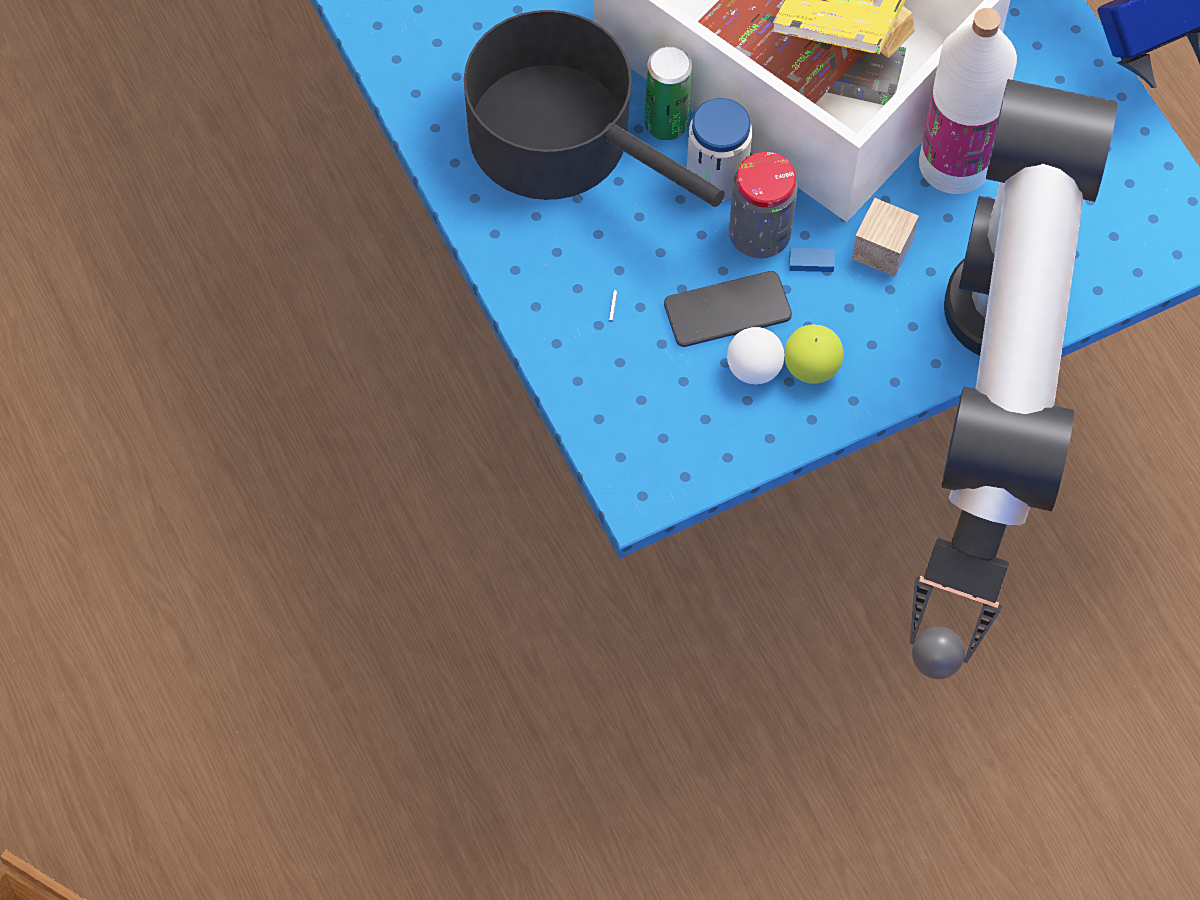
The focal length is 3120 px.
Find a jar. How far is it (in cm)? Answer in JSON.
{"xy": [719, 142], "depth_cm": 365.5}
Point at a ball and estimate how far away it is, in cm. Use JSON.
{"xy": [938, 652], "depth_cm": 331.2}
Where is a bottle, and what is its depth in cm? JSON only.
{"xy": [966, 104], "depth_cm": 359.9}
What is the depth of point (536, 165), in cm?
369.0
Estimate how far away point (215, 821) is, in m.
4.08
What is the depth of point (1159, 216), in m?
3.77
